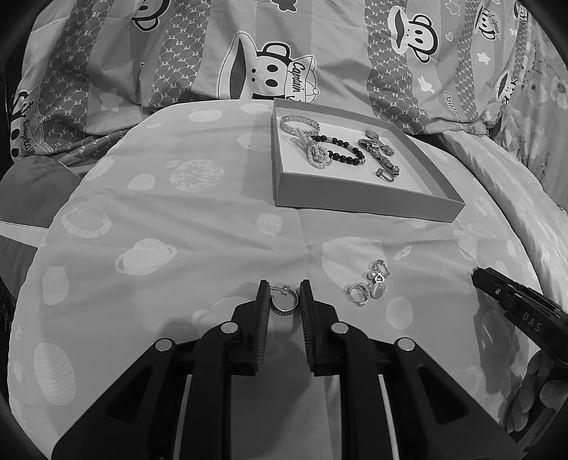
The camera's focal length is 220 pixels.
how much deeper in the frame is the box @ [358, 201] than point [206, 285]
About 48 mm.
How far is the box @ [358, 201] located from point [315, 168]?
Just about 69 mm.
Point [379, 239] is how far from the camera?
Close to 166 mm.
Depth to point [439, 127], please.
Close to 406 mm.
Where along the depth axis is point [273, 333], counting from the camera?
Its depth is about 112 mm.
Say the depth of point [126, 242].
Roughly 130 mm.
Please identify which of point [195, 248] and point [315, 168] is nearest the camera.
Point [195, 248] is closest.
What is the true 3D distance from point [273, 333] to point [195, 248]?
My estimate is 75 mm.
